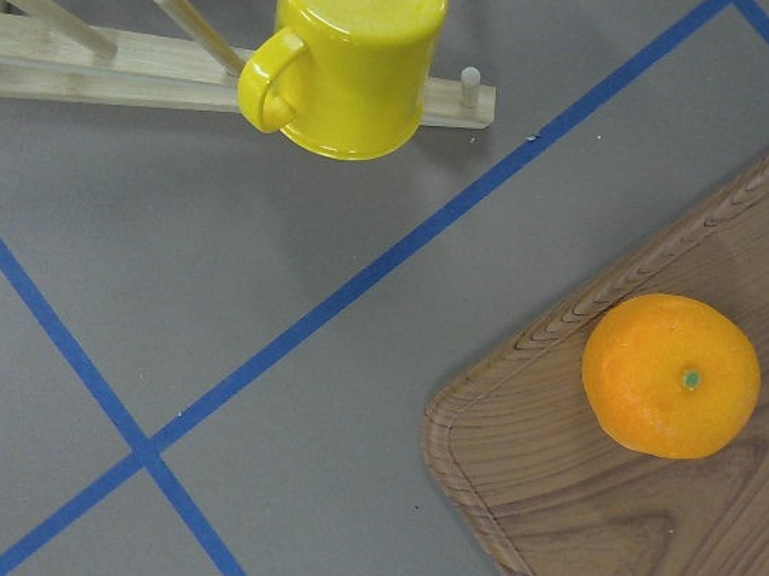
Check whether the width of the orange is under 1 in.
no
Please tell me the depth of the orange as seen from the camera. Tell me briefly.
The depth is 10.8 in.
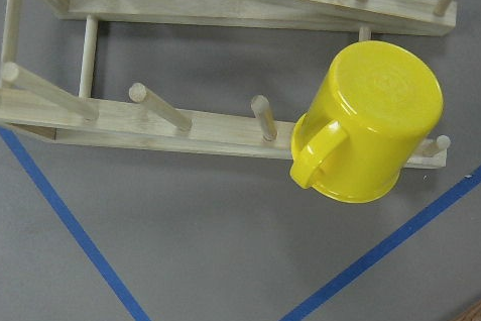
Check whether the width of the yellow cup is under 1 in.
no
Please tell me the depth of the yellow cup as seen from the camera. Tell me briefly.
The depth is 9.5 in.
